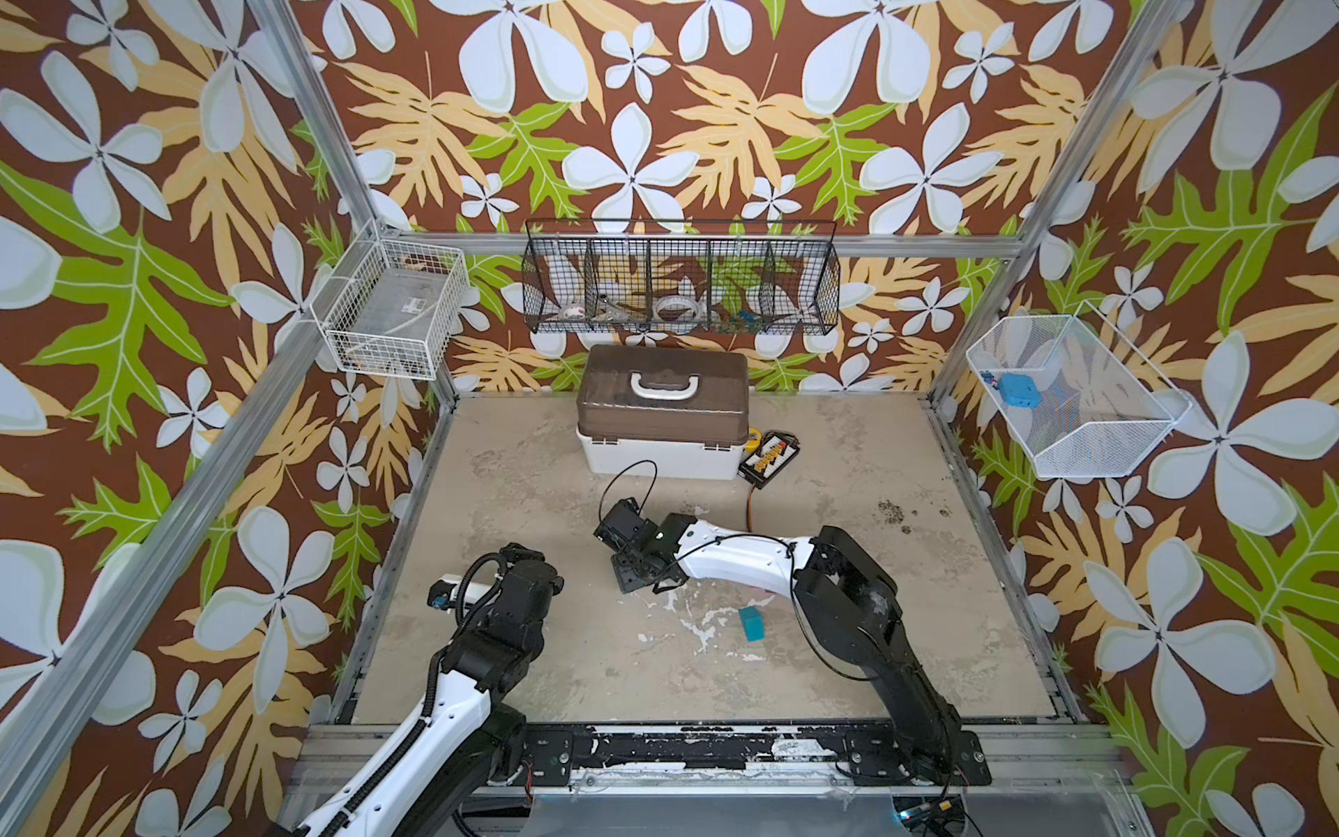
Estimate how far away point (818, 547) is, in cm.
55.4
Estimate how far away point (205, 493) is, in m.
0.56
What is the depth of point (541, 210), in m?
0.91
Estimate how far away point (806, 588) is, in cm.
52.2
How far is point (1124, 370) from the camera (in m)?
0.74
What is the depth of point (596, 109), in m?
0.79
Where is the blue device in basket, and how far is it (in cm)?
(1017, 390), 87.4 cm
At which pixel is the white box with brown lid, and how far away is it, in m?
(641, 411), 0.908 m
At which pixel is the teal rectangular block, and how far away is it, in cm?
(752, 622), 87.8 cm
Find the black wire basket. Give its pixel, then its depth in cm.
(591, 275), 98.0 cm
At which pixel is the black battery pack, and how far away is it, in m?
(777, 450), 1.107 m
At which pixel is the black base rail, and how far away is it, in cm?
(813, 754), 76.6 cm
